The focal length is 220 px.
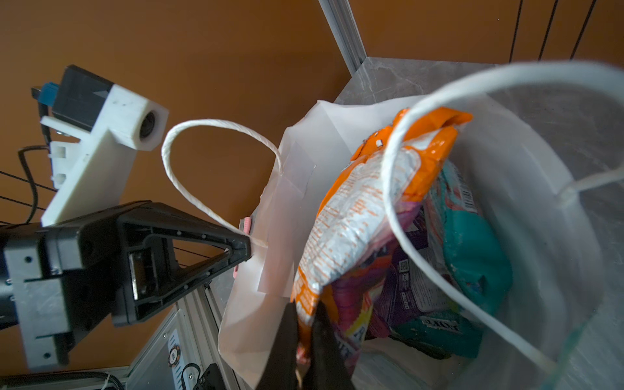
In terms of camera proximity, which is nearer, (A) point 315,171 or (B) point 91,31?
(A) point 315,171

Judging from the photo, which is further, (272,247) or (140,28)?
(140,28)

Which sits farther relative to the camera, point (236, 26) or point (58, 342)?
point (236, 26)

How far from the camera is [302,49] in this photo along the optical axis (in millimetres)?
532

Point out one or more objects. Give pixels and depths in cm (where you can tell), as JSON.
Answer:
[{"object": "handle", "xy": [388, 189], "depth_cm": 7.9}, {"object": "teal packet", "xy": [473, 260]}]

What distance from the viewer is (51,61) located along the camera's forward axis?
31.7cm

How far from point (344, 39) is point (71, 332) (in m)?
0.673

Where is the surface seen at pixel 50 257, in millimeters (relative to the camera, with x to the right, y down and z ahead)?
(-121, 31, 105)

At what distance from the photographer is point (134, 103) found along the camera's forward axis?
13.2cm

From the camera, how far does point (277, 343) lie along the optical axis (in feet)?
0.232

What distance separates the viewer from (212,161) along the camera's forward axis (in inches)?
20.33

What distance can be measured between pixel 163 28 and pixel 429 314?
550 millimetres

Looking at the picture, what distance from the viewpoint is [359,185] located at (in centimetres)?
8.9

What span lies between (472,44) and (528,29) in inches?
3.13

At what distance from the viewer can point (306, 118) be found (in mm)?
201

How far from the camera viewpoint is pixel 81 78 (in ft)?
0.416

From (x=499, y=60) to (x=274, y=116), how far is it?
46.6cm

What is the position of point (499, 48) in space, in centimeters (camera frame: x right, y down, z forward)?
(34.2, -23.1, 38.3)
